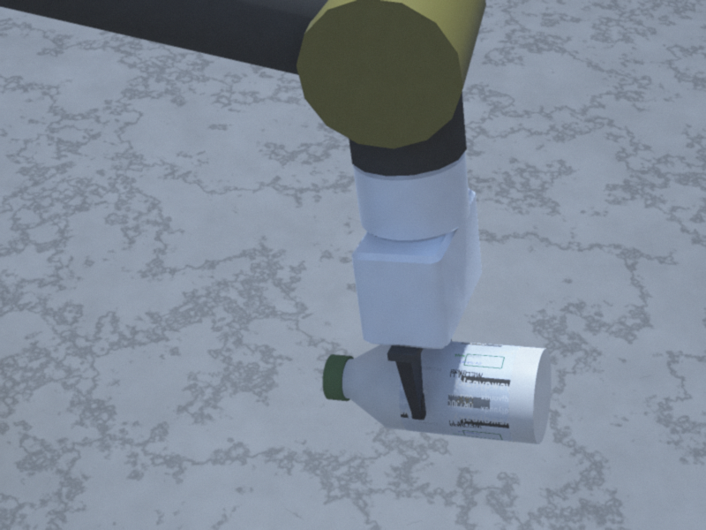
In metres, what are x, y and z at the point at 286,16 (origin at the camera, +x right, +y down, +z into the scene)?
(-0.035, -0.129, 0.598)

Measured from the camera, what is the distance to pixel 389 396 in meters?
0.72

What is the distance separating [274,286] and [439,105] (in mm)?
526

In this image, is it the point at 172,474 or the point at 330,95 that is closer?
the point at 330,95

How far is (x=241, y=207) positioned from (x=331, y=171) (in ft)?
0.38

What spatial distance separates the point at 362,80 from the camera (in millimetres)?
598

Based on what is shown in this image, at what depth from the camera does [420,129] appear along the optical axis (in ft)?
2.00

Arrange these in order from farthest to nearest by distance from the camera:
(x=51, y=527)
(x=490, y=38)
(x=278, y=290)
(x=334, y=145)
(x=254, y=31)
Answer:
(x=490, y=38)
(x=334, y=145)
(x=278, y=290)
(x=51, y=527)
(x=254, y=31)

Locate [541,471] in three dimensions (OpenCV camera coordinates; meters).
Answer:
(0.153, 0.167, 0.935)

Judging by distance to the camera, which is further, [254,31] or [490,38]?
[490,38]

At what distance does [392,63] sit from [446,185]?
0.290ft

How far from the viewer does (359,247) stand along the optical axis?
0.66 meters

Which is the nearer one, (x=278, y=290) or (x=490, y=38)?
(x=278, y=290)

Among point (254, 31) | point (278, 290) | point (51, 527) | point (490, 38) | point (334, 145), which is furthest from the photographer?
point (490, 38)

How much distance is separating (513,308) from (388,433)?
0.20m

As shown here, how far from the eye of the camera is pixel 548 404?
0.74m

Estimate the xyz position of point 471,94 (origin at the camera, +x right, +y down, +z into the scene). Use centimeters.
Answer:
(14.2, -20.3, 138.1)

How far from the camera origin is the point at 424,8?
57.3 cm

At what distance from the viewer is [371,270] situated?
0.66 metres

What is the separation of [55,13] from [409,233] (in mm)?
227

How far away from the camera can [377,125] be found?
614 mm

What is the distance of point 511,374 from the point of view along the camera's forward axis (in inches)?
27.52

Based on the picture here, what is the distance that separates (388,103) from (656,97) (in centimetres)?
86.8
